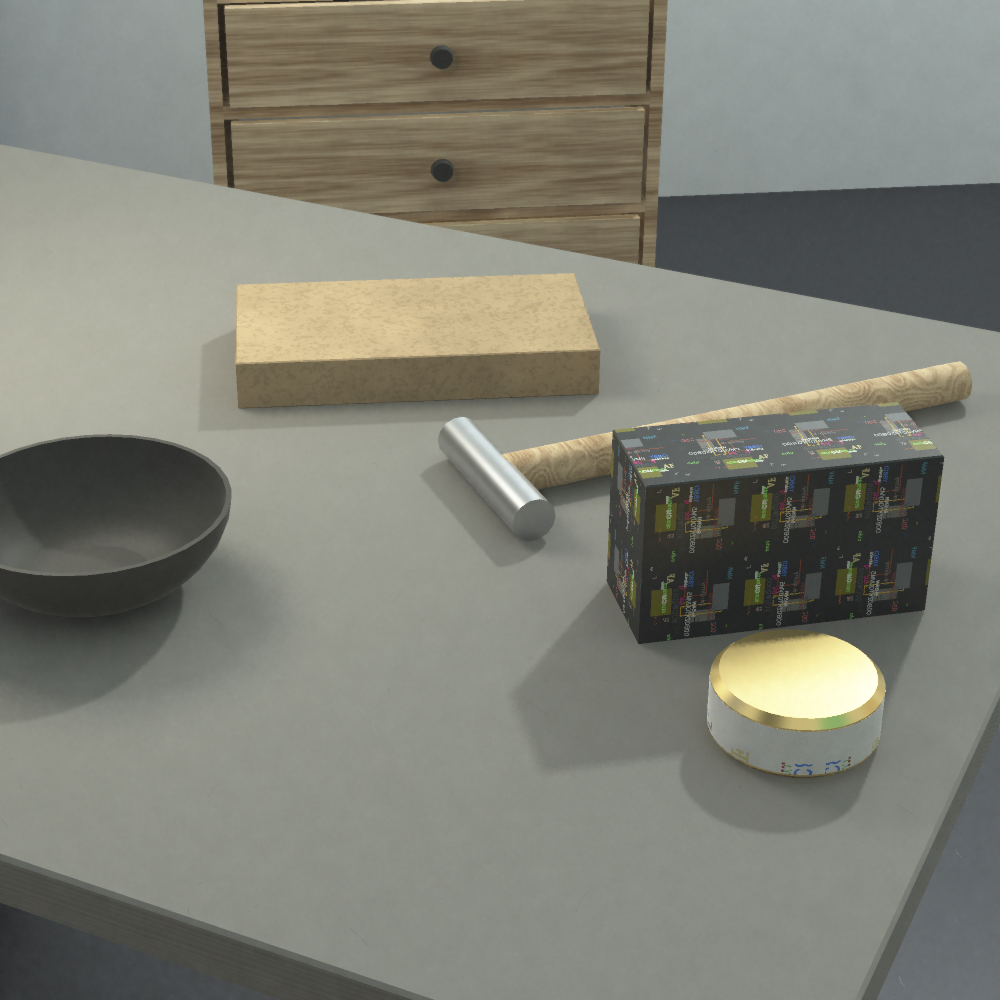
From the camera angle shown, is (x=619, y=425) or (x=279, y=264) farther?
(x=279, y=264)

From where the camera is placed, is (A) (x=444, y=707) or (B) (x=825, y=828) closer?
(B) (x=825, y=828)

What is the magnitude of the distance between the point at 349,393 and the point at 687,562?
0.33 metres

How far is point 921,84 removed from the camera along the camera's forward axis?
3741 millimetres

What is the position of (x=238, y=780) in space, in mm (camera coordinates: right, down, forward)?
(-125, 134, 1008)

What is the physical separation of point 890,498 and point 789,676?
0.13 metres

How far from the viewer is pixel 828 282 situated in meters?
3.46

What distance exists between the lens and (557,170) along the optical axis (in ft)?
8.38

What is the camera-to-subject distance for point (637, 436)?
3.649 feet

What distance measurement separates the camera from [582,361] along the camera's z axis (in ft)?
4.44

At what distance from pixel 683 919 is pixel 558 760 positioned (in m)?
0.13

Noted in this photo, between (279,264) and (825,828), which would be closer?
(825,828)

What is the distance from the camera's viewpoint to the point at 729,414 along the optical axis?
1.29 metres

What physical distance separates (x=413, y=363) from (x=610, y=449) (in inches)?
6.22

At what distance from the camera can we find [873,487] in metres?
1.10

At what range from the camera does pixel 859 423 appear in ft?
3.70

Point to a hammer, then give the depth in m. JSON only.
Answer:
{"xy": [592, 454], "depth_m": 1.252}

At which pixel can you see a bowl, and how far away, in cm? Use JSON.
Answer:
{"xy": [105, 522], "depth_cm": 120.1}

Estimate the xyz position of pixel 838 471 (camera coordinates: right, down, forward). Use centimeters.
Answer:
(17.4, -1.5, 108.7)
